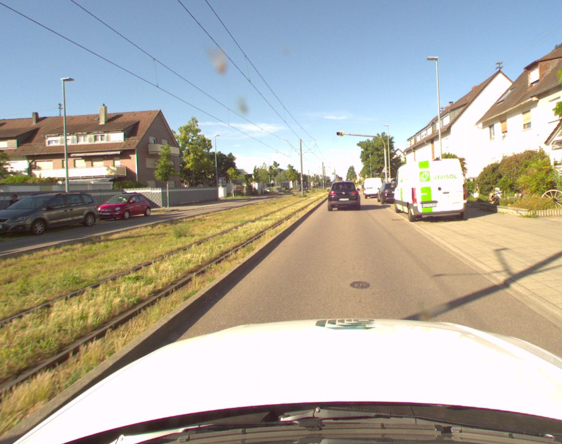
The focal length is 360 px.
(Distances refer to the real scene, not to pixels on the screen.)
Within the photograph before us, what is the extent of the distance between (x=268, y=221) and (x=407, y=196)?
5830 millimetres

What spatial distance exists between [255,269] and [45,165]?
48186 millimetres

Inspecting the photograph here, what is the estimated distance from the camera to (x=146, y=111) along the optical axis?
4808cm

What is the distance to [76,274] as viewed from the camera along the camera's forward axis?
7.33m

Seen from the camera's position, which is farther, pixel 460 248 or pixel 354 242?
pixel 354 242

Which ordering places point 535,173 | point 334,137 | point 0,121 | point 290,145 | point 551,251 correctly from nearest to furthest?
point 551,251
point 535,173
point 334,137
point 290,145
point 0,121

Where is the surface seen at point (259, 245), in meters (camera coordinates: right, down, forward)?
(-0.43, 0.53, 8.99)

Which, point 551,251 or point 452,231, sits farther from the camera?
point 452,231

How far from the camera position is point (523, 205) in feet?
38.2

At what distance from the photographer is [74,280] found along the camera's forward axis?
280 inches

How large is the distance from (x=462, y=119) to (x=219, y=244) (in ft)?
114

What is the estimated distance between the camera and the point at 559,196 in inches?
446

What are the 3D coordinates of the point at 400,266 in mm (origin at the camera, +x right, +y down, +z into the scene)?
(2204, 810, 6415)

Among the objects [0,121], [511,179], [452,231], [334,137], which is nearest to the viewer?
[452,231]

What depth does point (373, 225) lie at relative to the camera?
41.1ft

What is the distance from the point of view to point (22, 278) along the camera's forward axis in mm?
7730

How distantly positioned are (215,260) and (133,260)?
6.73ft

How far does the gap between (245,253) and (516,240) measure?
6212mm

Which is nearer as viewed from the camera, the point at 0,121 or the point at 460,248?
the point at 460,248

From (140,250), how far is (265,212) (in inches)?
475

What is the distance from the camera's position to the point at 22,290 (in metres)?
6.89

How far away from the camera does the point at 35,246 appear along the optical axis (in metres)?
13.1

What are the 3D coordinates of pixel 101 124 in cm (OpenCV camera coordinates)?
(-2137, -1197, 4719)
